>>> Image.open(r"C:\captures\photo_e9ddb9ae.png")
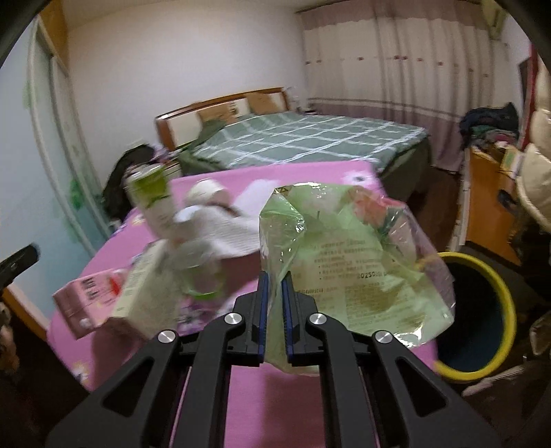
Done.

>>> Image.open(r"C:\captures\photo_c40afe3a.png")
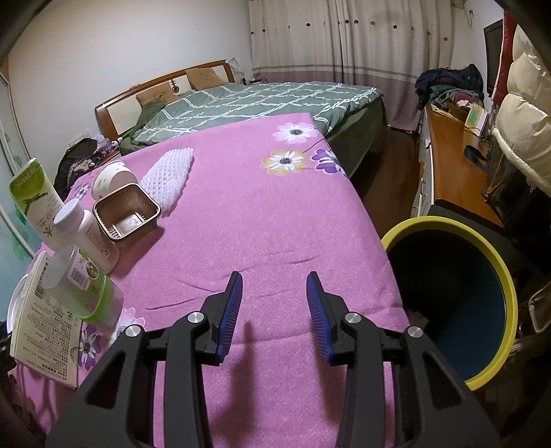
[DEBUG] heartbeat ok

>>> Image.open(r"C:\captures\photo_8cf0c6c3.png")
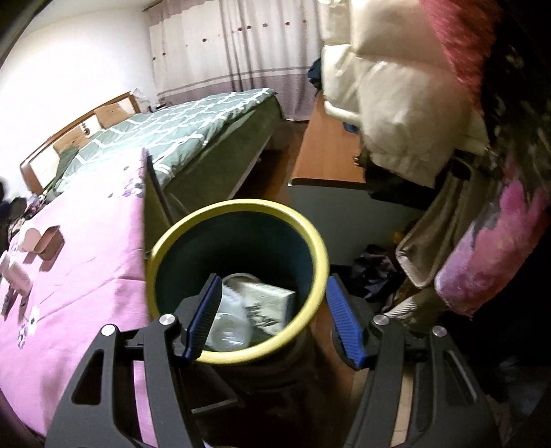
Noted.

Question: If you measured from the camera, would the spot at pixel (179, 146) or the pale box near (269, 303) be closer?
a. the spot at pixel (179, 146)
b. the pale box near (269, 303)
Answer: b

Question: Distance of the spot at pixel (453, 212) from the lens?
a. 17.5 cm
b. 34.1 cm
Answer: a

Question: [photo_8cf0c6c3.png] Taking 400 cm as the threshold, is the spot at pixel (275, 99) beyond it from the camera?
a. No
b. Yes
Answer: a

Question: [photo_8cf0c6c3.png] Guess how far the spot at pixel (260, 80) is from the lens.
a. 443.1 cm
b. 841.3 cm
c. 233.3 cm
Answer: c

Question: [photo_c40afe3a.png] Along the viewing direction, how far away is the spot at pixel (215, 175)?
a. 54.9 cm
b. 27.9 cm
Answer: b

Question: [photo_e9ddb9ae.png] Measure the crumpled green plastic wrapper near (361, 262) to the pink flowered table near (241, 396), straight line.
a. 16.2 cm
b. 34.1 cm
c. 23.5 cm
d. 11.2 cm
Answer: a

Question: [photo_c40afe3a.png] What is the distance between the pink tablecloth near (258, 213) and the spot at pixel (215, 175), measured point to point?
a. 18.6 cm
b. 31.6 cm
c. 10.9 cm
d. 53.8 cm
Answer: c

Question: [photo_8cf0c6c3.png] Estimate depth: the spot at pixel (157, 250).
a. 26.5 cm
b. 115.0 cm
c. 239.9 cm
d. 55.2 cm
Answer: a

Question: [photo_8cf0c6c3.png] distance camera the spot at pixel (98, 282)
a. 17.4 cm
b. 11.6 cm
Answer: a

